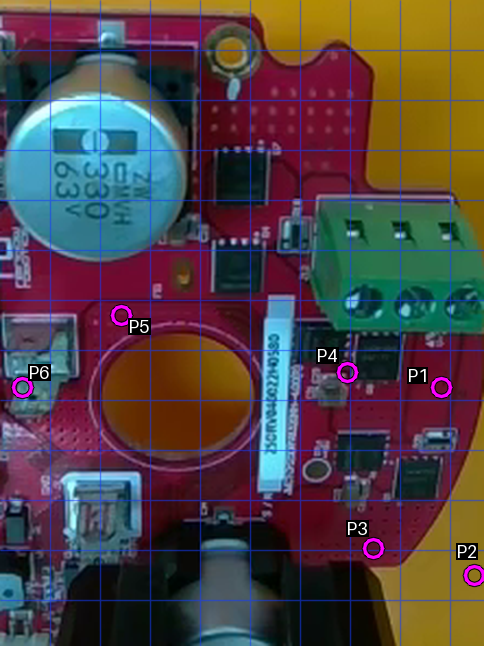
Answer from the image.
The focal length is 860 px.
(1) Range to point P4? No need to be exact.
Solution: 11 centimetres
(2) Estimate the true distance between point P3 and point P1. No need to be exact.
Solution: 3 centimetres
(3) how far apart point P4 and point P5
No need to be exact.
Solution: 3 centimetres
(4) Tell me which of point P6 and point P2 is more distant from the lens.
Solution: point P2
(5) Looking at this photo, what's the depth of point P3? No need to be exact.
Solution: 12 centimetres
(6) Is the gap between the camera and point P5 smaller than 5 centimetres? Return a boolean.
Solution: false
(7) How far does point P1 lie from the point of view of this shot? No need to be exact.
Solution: 11 centimetres
